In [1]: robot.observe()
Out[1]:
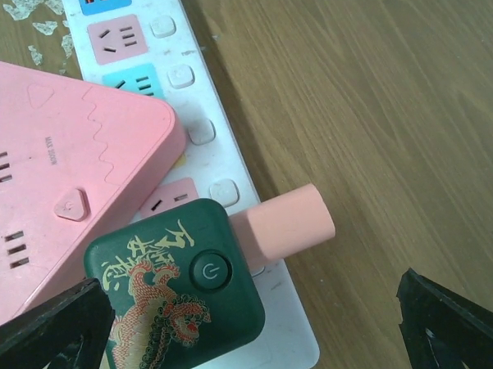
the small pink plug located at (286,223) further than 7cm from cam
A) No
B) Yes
B
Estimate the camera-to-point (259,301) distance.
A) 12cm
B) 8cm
A
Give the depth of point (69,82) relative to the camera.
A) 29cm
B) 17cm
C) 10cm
B
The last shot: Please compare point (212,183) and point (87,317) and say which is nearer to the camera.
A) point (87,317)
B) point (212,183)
A
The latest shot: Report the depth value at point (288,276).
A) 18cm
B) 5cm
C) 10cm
A
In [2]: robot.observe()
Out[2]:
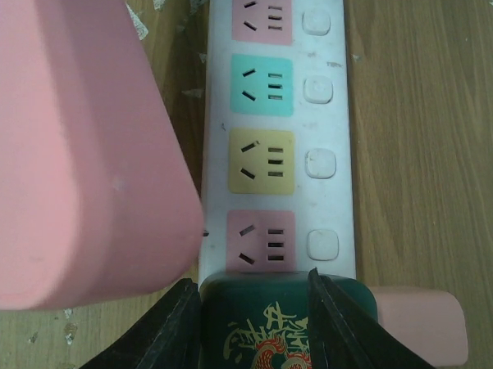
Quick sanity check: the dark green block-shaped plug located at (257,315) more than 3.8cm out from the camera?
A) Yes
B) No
A
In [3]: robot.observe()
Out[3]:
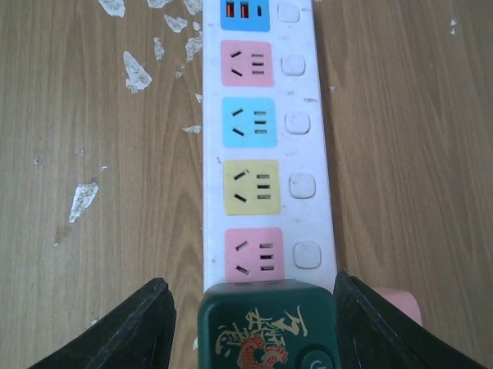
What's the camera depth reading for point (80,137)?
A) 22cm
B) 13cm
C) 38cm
A
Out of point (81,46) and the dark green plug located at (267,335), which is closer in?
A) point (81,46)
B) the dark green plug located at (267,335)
B
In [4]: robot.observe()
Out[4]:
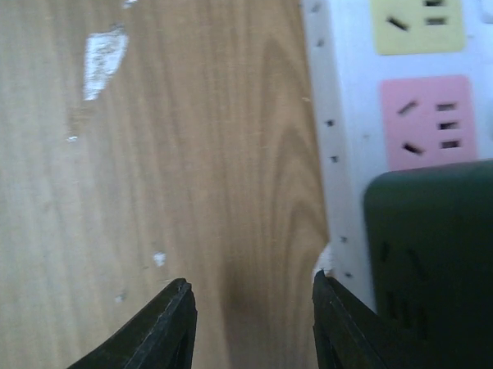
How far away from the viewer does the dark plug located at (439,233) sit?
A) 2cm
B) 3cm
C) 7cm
C
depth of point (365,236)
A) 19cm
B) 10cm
B
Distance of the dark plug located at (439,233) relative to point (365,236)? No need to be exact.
3cm
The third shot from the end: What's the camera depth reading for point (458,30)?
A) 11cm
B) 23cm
B
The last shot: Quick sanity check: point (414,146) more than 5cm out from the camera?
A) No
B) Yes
B
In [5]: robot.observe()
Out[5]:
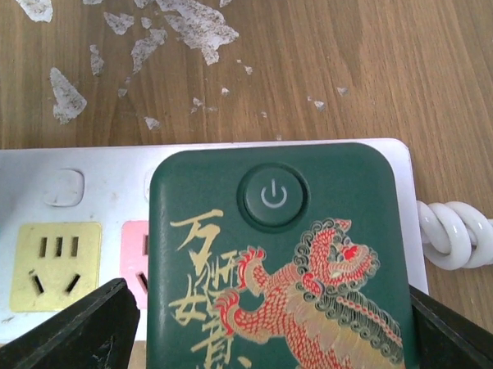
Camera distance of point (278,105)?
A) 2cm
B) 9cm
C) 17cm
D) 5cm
C
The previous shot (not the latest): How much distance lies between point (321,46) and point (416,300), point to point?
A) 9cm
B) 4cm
A
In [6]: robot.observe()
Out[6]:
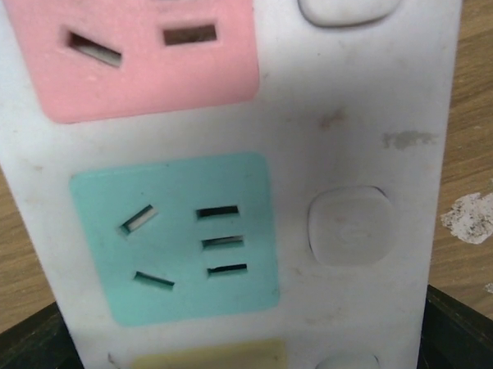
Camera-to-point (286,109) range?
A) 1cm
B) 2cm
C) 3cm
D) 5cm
D
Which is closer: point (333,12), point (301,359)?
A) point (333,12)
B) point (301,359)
A
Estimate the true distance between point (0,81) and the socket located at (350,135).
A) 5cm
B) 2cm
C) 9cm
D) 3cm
A
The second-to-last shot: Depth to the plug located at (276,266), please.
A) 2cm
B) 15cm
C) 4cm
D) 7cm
D
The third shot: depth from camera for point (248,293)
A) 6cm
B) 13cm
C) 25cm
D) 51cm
B
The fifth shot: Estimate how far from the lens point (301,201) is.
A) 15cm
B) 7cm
B
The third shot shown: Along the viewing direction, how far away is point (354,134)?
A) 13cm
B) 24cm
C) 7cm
B
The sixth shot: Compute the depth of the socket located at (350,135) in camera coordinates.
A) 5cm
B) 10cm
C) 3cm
A
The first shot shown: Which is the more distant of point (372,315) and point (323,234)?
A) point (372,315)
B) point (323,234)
A
